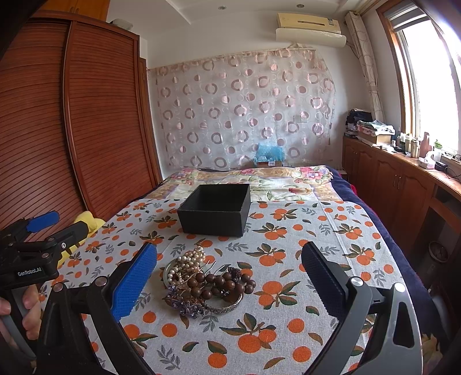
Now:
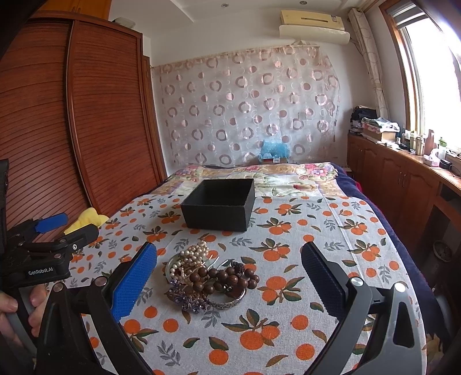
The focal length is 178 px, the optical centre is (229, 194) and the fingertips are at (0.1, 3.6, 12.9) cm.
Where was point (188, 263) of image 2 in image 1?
[185, 268]
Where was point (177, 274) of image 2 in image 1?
[174, 280]
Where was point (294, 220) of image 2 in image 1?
[289, 225]
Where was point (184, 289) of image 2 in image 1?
[182, 294]
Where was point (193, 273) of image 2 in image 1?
[191, 279]
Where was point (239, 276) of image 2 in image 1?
[236, 281]
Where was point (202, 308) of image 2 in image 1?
[200, 313]
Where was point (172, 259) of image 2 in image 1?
[169, 264]
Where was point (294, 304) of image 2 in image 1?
[290, 308]
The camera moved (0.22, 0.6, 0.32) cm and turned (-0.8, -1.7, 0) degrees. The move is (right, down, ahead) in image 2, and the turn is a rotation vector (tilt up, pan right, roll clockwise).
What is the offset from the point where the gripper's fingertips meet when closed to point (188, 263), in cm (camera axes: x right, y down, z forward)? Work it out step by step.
In image 1: (185, 268)
Lens distortion: small
Corrected for the turn = (185, 268) rotated by (0.8, 1.7, 0) degrees = (191, 265)
Shift in x = 191 - 188 = 3 px, too small to triangulate
Depth by eye: about 25.3 cm
Right of the camera: about -6.3 cm
Down from the camera: about 10.5 cm
Offset = (right, down, depth) - fingertips = (-6.3, 10.5, 25.3) - (0.1, 3.6, 12.9) = (-6.4, 6.9, 12.4) cm
Between the fingers? no
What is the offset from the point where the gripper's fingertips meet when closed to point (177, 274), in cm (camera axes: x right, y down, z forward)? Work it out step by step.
In image 1: (174, 280)
Lens distortion: too large to triangulate
Depth by eye: about 24.2 cm
Right of the camera: about -7.9 cm
Down from the camera: about 12.1 cm
Offset = (right, down, depth) - fingertips = (-7.9, 12.1, 24.2) - (0.1, 3.6, 12.9) = (-8.0, 8.5, 11.3) cm
Between the fingers? no
